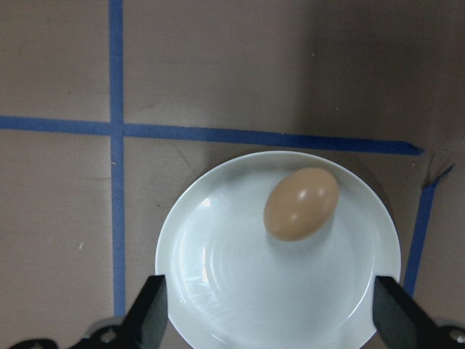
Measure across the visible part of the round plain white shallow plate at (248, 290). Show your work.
Physical size ≈ 17.8 cm
Opposite edges: (156, 250), (399, 250)
Size in pixels = 399 − 156 = 243 px
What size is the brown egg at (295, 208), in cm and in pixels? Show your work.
Physical size ≈ 6.1 cm
Opposite edges: (271, 234), (331, 173)
Size in pixels = √((331 − 271)² + (234 − 173)²) = 86 px
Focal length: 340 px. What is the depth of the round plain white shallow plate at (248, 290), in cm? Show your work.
Depth = focal length × physical size / size in pixels = 340 × 17.8 / 243 = 24.9 cm
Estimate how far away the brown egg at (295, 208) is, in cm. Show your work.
Depth = focal length × physical size / size in pixels = 340 × 6.1 / 86 = 24.1 cm
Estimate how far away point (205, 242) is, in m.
0.259
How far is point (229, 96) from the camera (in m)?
0.243
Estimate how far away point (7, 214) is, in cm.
26.7
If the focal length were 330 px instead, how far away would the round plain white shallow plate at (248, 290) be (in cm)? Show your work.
Depth = focal length × physical size / size in pixels = 330 × 17.8 / 243 = 24.2 cm
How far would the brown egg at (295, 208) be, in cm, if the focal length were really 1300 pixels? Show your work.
Depth = focal length × physical size / size in pixels = 1300 × 6.1 / 86 = 92.2 cm
